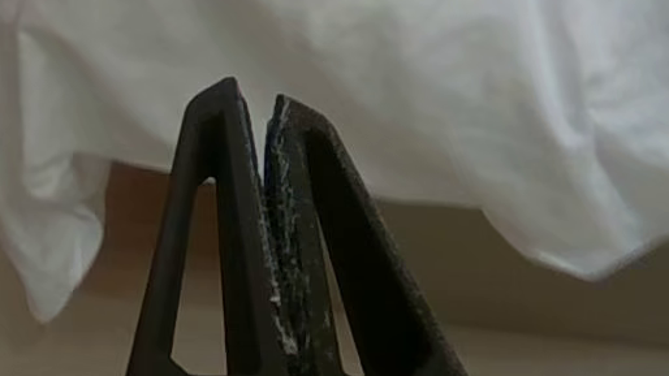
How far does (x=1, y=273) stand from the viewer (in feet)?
2.90

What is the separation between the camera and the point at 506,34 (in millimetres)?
483

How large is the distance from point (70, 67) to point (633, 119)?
1.120 feet

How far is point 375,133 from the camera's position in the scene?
1.743 ft

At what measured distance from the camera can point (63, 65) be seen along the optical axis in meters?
0.51

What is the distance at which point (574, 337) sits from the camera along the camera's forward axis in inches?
36.27

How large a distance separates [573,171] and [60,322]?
1.827 feet

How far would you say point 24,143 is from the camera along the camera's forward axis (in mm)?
540

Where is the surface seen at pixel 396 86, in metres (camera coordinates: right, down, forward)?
(0.033, -0.059, 0.500)

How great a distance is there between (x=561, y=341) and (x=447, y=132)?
473 millimetres

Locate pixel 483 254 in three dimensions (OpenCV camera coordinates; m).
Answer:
(0.135, 0.062, 0.830)

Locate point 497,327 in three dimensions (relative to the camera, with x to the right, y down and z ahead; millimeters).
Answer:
(162, 143, 915)

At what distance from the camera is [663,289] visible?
2.821ft

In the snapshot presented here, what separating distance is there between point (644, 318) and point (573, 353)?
0.250 feet

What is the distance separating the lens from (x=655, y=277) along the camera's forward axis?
84.6cm

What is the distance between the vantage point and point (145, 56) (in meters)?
0.52
